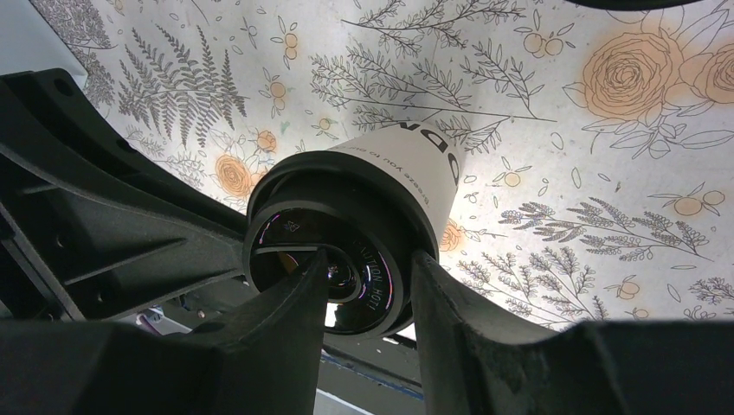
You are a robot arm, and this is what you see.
Question: What's the depth of pixel (639, 201) in this frame (cm)? Answer in JSON.
Answer: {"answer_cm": 21}

Question: Tell me: pixel (410, 210) or pixel (231, 66), which is nearer the camera? Answer in JSON.
Answer: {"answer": "pixel (410, 210)"}

Question: Is pixel (455, 185) nearer to the camera than pixel (1, 294), or the other way round? Answer in JSON.
Answer: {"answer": "pixel (1, 294)"}

Question: In this picture, how far from the camera is pixel (564, 249) (cm)? Answer in JSON.
Answer: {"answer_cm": 24}

Question: depth of pixel (443, 284)
Report lengths in cm. Answer in JSON.
Answer: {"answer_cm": 10}

Question: How far do you reckon pixel (231, 66) is from pixel (410, 210) (cm)? Answer in JSON.
Answer: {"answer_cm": 21}

Question: Measure how far pixel (443, 284) and pixel (455, 185) are from each other. Report lengths in cm. Answer in JSON.
Answer: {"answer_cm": 12}

